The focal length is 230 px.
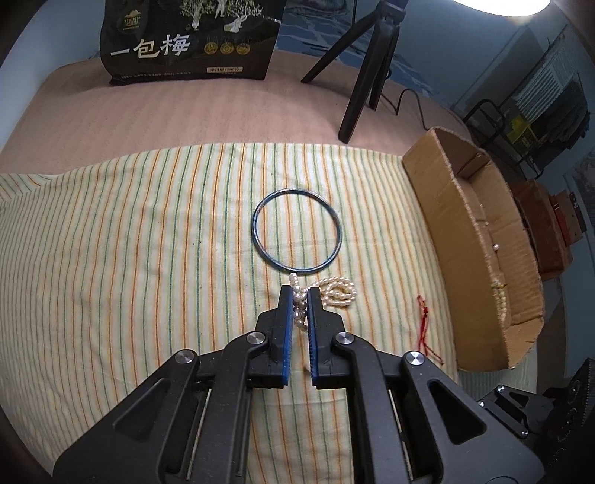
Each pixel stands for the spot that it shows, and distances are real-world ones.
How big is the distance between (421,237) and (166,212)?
228 millimetres

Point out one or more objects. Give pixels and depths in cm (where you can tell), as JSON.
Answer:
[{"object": "black tripod", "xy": [368, 71], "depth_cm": 19.0}, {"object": "white pearl necklace", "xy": [337, 292]}, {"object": "blue bangle", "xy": [296, 231]}, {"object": "black snack bag", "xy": [190, 37]}, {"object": "box", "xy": [446, 223], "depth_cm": 18.2}, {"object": "striped cloth", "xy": [130, 242], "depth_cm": 12.9}]

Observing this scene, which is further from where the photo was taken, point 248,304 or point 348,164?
point 348,164

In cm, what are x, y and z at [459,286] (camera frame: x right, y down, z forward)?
(14.7, 4.7, 16.7)

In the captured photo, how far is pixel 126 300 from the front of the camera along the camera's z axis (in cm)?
11.4

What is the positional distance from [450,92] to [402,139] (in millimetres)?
1886

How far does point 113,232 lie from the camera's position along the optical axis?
0.416ft

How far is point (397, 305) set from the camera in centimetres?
16.8

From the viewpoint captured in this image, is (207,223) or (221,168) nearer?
(207,223)

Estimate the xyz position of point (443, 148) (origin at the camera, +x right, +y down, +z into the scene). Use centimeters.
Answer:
(18.1, -10.7, 22.9)

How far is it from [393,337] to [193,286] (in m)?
0.151

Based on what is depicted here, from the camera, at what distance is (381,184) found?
22.0cm

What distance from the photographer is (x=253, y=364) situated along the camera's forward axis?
0.070 meters

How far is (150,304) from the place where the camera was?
119 millimetres

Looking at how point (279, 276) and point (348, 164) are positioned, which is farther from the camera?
point (348, 164)

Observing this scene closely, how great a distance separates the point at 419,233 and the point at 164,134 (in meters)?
0.266

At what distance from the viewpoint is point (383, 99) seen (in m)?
0.326

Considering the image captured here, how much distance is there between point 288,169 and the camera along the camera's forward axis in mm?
191
